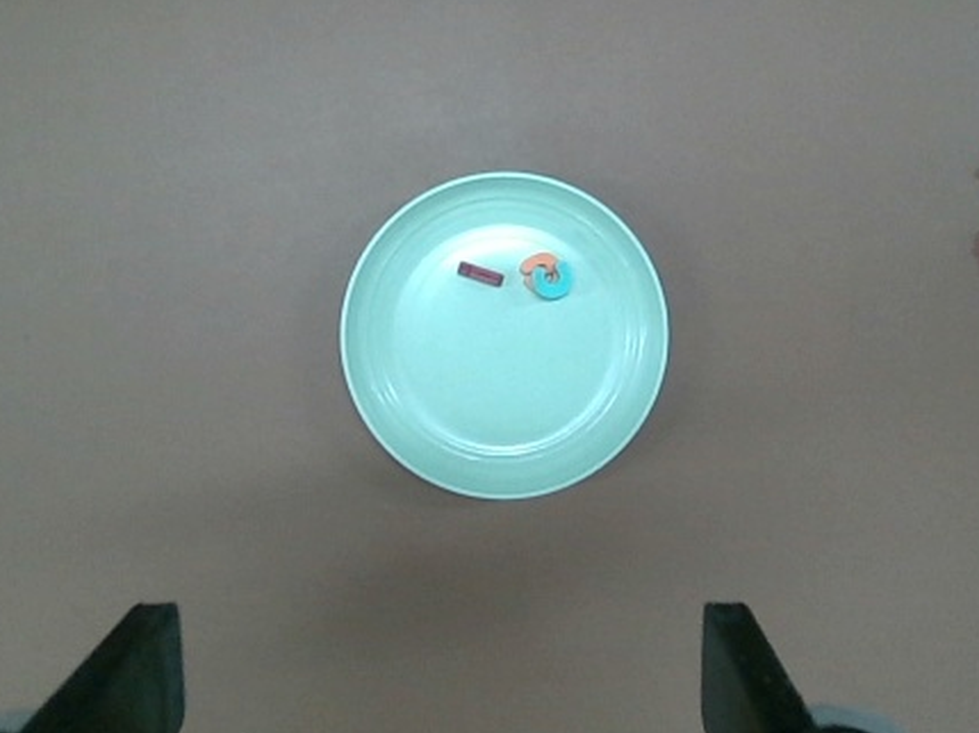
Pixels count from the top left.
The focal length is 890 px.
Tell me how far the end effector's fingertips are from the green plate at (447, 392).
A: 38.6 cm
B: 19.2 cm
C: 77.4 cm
A
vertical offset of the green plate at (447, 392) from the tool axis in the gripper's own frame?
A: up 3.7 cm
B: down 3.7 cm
B
